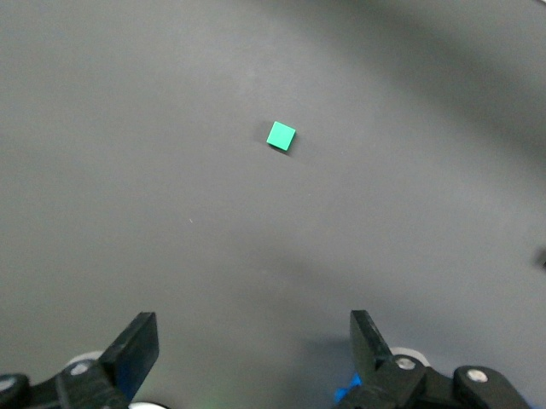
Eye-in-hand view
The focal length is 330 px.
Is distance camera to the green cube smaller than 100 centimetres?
yes
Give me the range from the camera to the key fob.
I don't see any key fob in this image.
